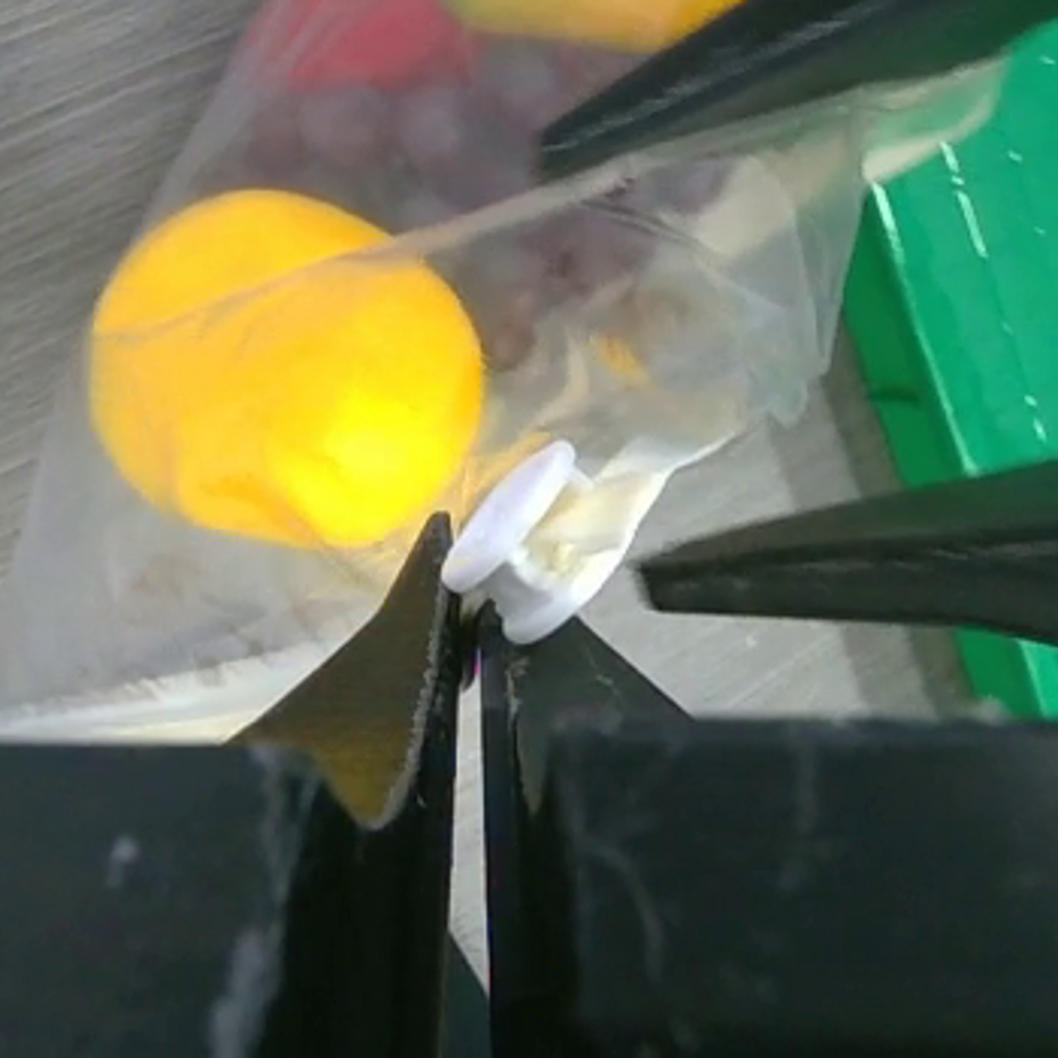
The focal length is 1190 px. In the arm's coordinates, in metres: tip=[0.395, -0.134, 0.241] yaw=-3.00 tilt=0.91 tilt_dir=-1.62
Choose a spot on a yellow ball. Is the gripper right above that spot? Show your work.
Yellow ball: at (288, 370)
Going straight down, the gripper lands at: (398, 494)
Error right in the image ≈ -0.019 m
Error up in the image ≈ 0.023 m
Image right, in the arm's axes = (cos(yaw), sin(yaw)) = (cos(-3.00), sin(-3.00)) = (-0.990, -0.141)
Image up, in the arm's axes = (-sin(yaw), cos(yaw)) = (0.141, -0.990)
Move = error right × image right + error up × image up = -0.019 × (-0.990, -0.141) + 0.023 × (0.141, -0.990) = (0.022, -0.020) m
Goal = tip + move = (0.395, -0.134) + (0.022, -0.020) = (0.417, -0.154) m
Distance to move = √(0.022² + (-0.020)²) = 0.030 m
Lined up (within 0.02 m)? 0.030 ≥ 0.02, so no
